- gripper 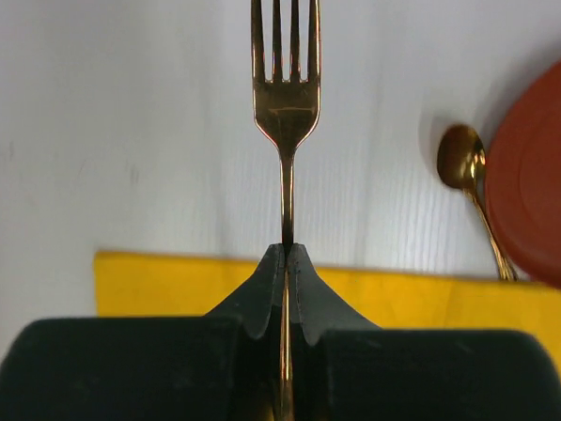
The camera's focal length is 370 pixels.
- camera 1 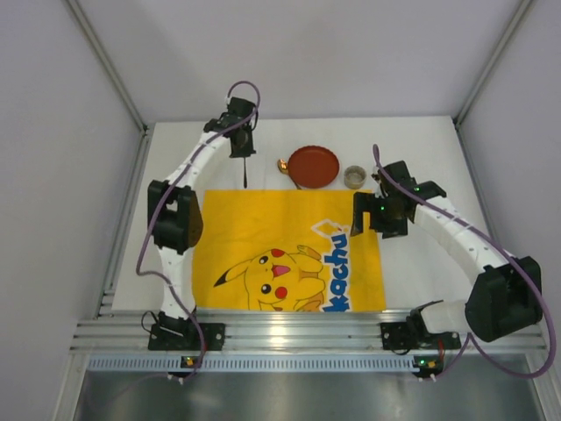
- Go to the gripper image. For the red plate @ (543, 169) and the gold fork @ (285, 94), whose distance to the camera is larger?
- The red plate.
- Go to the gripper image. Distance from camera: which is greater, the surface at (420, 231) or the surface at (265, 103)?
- The surface at (420, 231).
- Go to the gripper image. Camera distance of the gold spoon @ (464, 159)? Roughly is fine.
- 24 cm.
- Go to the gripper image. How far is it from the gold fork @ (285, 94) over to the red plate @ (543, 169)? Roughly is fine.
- 21 cm.
